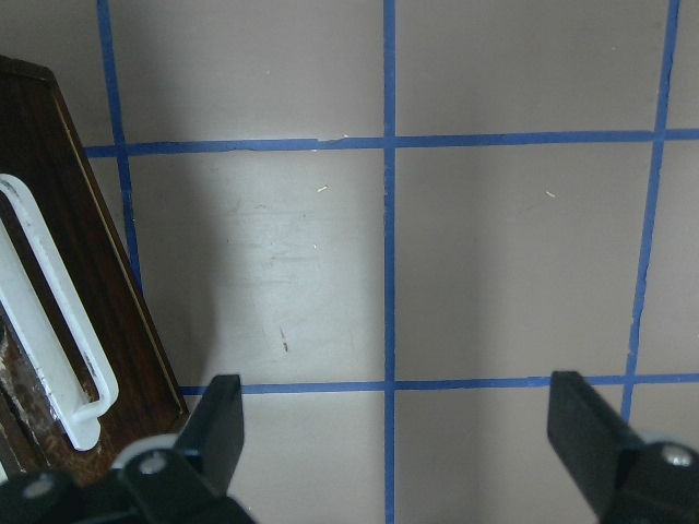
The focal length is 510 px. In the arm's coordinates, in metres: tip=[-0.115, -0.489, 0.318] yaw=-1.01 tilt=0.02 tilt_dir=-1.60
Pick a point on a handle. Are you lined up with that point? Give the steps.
Handle: at (76, 414)
Going straight down, the gripper lands at: (372, 228)
Offset right in the image ≈ -0.194 m
Offset up in the image ≈ -0.092 m
Image right, in the arm's axes = (cos(yaw), sin(yaw)) = (cos(-1.01), sin(-1.01)) = (0.532, -0.847)
Image up, in the arm's axes = (-sin(yaw), cos(yaw)) = (0.847, 0.532)
Move = offset right × image right + offset up × image up = -0.194 × (0.532, -0.847) + (-0.092) × (0.847, 0.532) = (-0.181, 0.115) m
Target = tip + move = (-0.115, -0.489) + (-0.181, 0.115) = (-0.296, -0.374) m
Distance to move = √((-0.181)² + 0.115²) = 0.214 m
Lined up (within 0.02 m)? 0.214 ≥ 0.02, so no
